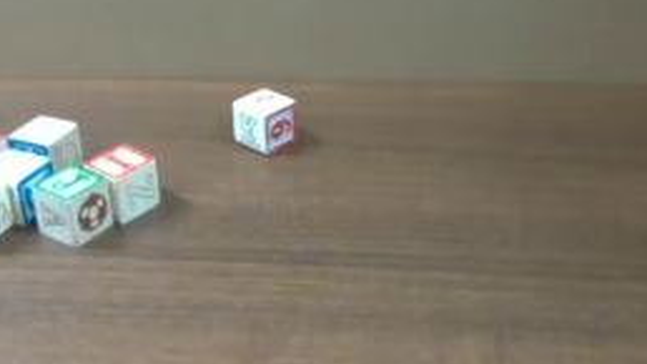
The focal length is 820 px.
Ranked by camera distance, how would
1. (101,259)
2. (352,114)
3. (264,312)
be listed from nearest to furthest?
(264,312)
(101,259)
(352,114)

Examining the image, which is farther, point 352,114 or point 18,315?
point 352,114

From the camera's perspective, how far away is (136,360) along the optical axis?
36.9 cm

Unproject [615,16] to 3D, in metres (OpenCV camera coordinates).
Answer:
(0.223, -0.126, 0.604)

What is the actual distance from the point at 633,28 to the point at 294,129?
0.274 metres

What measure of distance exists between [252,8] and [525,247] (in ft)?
0.954

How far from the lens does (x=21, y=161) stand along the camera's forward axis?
1.524ft

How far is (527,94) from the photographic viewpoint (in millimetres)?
608

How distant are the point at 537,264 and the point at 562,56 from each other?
0.829 feet

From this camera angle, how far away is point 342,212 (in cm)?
47.2

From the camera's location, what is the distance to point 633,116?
57.3 cm

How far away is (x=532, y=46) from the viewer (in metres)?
0.619

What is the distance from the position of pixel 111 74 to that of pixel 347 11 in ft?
0.635

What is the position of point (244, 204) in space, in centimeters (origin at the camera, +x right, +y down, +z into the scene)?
(-4.5, 1.2, 47.9)

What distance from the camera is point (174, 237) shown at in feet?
1.481

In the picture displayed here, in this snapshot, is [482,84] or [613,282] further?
[482,84]

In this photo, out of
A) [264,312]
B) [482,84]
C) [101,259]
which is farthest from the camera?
[482,84]

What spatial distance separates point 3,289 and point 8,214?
0.173 ft

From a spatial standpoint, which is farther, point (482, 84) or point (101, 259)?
point (482, 84)

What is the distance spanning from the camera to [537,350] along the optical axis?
0.372m

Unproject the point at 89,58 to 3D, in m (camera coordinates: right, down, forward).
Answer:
(-0.184, -0.097, 0.639)

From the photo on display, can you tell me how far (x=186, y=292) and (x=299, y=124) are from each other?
0.191 metres

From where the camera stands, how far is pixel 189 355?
0.372 m
